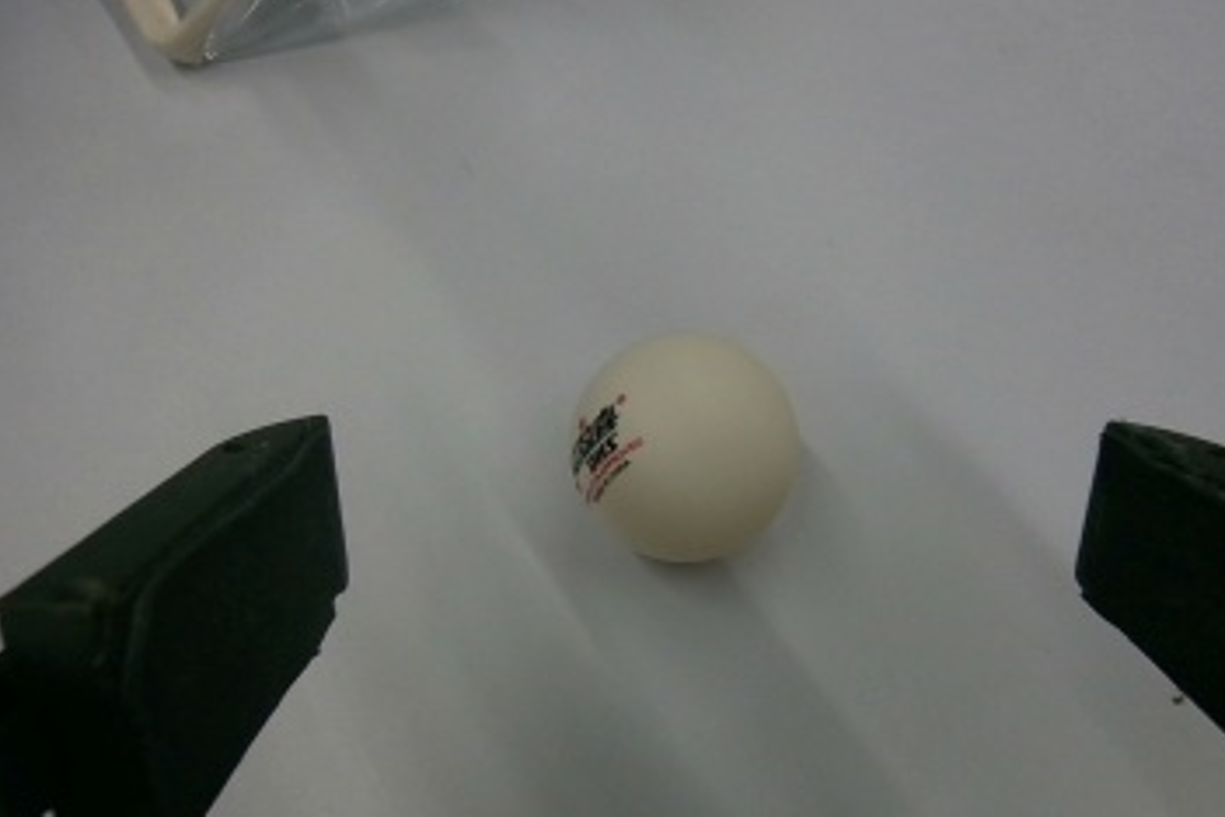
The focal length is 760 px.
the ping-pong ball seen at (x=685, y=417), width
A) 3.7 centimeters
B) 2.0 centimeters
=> A
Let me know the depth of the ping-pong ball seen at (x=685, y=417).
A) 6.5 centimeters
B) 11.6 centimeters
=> B
